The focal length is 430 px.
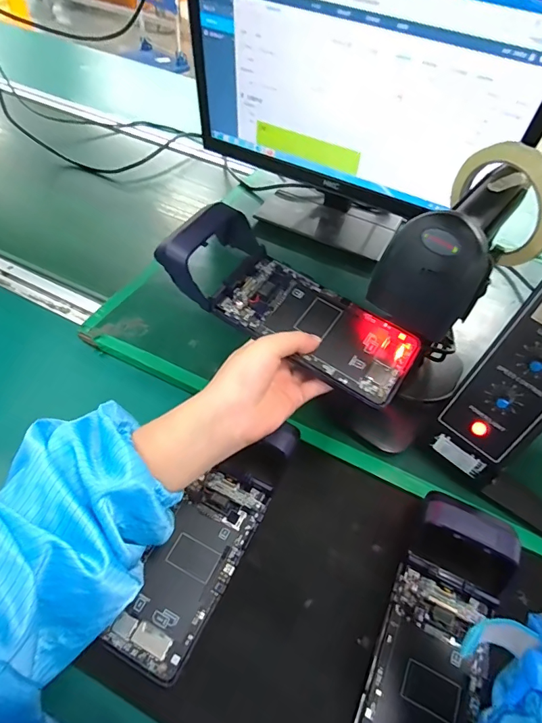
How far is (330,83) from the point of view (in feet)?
1.74

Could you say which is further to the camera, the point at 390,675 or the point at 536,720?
the point at 390,675

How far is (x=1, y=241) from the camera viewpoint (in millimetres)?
726

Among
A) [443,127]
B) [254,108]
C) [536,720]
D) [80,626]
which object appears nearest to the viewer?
[536,720]

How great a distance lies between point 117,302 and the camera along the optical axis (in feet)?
1.79

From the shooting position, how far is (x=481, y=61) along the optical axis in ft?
1.43

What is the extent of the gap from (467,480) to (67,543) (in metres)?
0.35

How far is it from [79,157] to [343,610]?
973 mm

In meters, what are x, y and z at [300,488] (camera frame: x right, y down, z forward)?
(0.029, 0.123, 0.415)

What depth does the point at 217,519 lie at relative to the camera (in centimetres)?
37.8

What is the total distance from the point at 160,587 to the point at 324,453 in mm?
189

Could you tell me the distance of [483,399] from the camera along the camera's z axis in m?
0.37

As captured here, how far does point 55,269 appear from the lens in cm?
75.6

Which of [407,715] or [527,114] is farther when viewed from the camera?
[527,114]

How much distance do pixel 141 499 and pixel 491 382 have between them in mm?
297

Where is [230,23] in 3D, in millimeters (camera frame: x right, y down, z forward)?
(-51, -421, 530)

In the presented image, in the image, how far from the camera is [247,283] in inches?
14.58

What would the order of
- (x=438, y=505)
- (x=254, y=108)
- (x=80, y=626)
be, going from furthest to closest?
(x=254, y=108), (x=438, y=505), (x=80, y=626)

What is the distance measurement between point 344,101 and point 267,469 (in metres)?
0.46

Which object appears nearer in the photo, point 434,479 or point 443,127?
point 434,479

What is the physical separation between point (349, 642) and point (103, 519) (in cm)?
22.1

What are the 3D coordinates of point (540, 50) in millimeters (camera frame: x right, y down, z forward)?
(256, -295, 404)

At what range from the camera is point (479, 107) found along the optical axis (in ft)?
1.51
